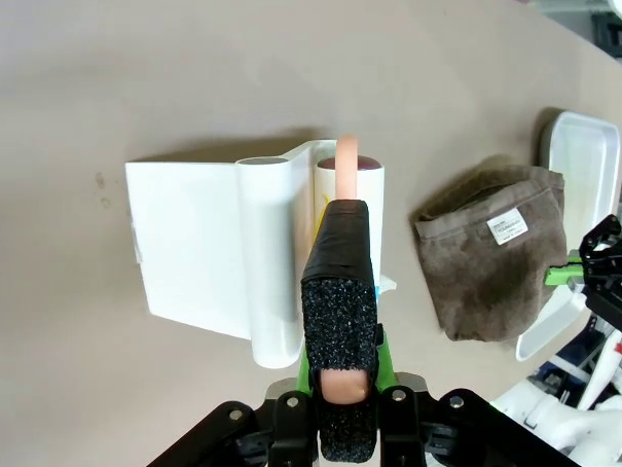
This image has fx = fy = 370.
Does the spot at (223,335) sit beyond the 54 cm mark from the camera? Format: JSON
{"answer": false}
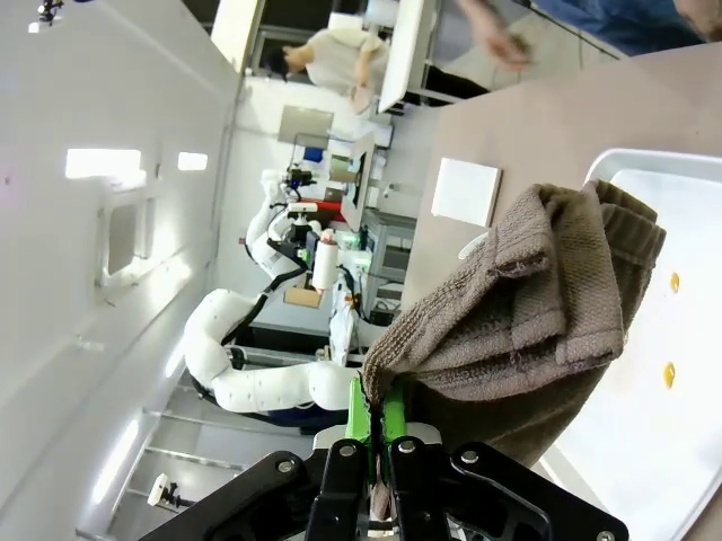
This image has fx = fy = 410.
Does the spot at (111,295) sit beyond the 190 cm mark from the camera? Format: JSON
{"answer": true}
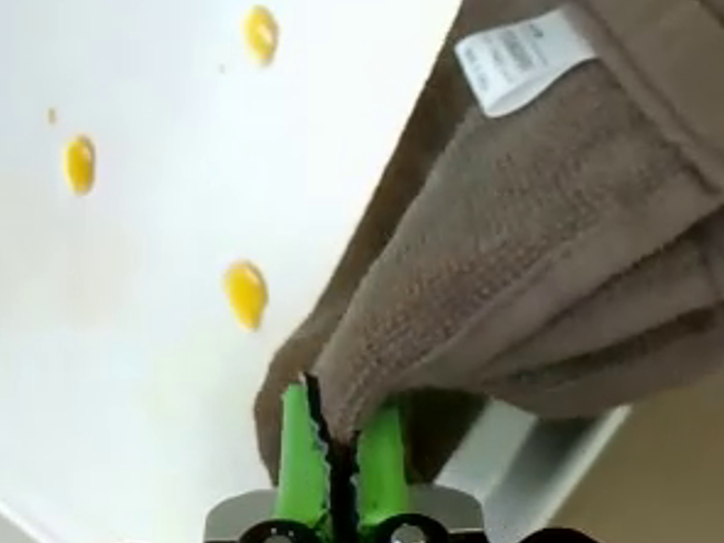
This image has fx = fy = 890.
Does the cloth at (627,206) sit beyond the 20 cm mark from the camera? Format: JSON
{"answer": false}
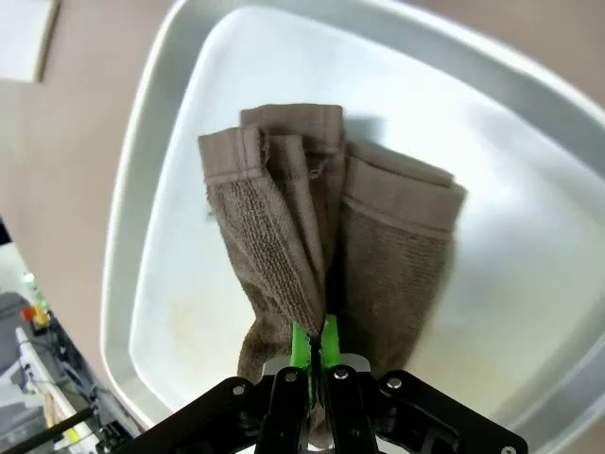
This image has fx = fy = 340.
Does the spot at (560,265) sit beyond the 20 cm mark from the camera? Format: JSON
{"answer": false}
